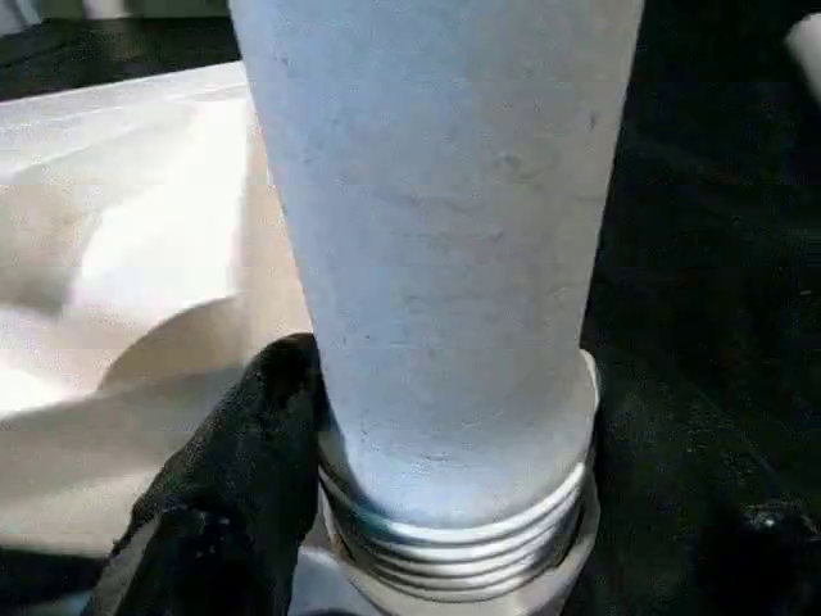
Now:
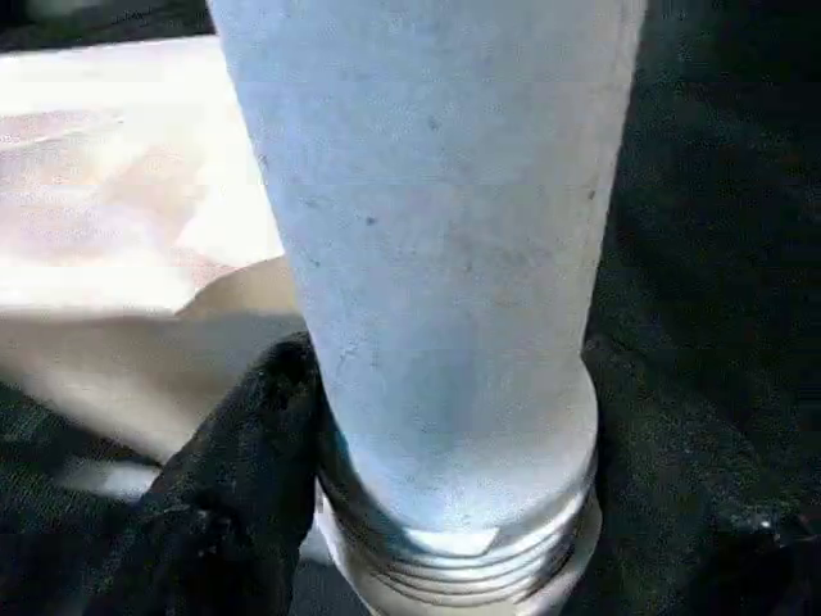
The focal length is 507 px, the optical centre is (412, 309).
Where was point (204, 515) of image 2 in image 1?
on the gripper
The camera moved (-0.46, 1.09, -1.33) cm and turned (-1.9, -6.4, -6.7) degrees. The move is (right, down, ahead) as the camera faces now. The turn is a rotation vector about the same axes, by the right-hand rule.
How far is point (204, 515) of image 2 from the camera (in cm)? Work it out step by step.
In image 1: it moves with the camera, so can't triangulate
Depth ≈ 5.8 cm
